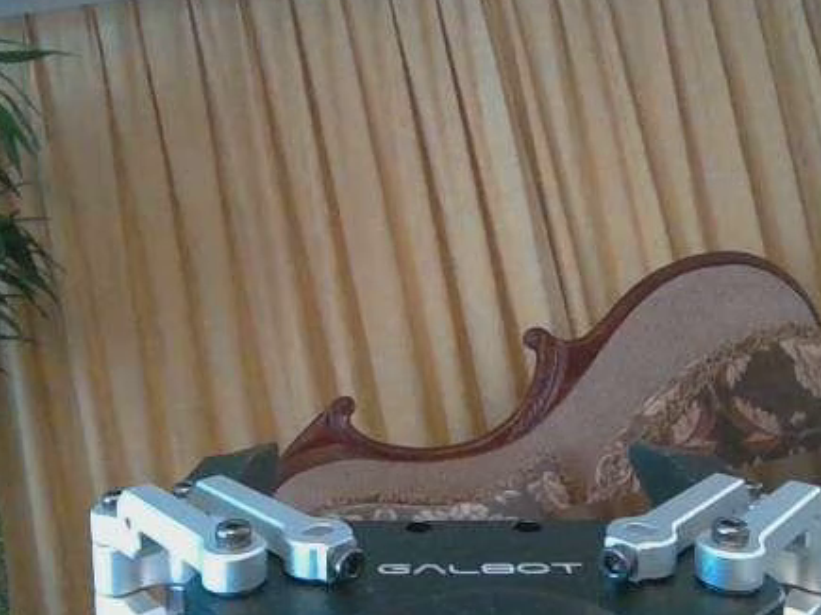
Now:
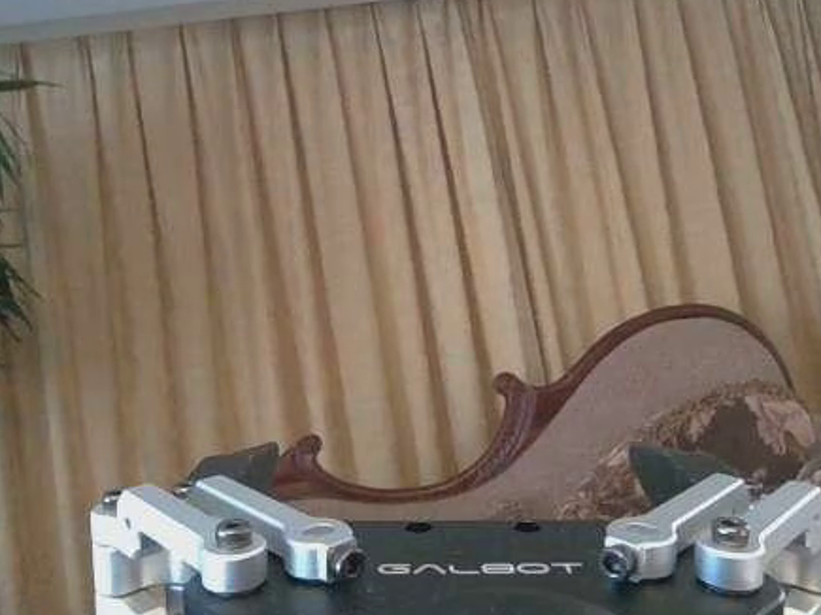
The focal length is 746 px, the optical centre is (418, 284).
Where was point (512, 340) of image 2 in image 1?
[538, 295]
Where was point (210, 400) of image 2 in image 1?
[237, 368]
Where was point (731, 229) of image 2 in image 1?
[753, 176]
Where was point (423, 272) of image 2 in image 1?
[445, 231]
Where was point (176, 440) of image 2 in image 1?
[206, 411]
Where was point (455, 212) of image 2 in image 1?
[475, 169]
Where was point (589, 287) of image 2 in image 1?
[612, 240]
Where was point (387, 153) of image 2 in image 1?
[403, 112]
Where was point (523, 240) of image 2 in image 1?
[544, 195]
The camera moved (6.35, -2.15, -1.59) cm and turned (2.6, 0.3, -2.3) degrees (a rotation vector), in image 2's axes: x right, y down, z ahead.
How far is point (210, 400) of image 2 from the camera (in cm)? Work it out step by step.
Same point in image 1: (237, 368)
Lens distortion: small
With the camera's turn undone = (237, 368) rotated by (-2.6, -0.3, 2.3) degrees = (228, 395)
Parallax in x = 228 - 210 = 18 px
Pixels from centre = 228 - 418 = -190 px
Depth = (focal length * move right - pixels from centre * move ahead) / parallax = (746 * 6.35 - (-190) * (-1.59)) / 18 = (4737.1 - 302.1) / 18 = 4435 / 18 = 246.4 cm
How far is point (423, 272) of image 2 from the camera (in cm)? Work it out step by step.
Same point in image 1: (445, 231)
Lens distortion: small
With the camera's turn undone = (445, 231) rotated by (-2.6, -0.3, 2.3) degrees = (442, 266)
Parallax in x = 442 - 423 = 19 px
Pixels from centre = 442 - 418 = 24 px
Depth = (focal length * move right - pixels from centre * move ahead) / parallax = (746 * 6.35 - 24 * (-1.59)) / 19 = (4737.1 - (-38.16)) / 19 = 4775.26 / 19 = 251.3 cm
